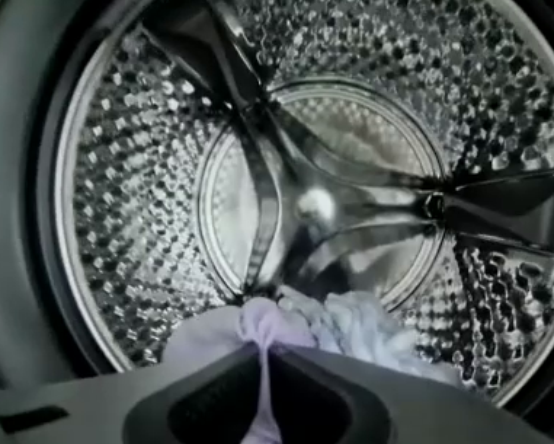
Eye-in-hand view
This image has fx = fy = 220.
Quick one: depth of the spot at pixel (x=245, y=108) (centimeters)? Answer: About 43.3 centimeters
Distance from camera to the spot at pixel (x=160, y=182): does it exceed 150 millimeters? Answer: Yes
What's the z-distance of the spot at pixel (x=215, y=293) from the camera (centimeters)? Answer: About 46.2 centimeters
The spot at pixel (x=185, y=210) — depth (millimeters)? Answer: About 438 millimeters
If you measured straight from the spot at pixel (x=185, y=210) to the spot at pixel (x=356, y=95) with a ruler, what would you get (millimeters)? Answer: About 414 millimeters
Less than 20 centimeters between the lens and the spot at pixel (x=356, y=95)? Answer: No
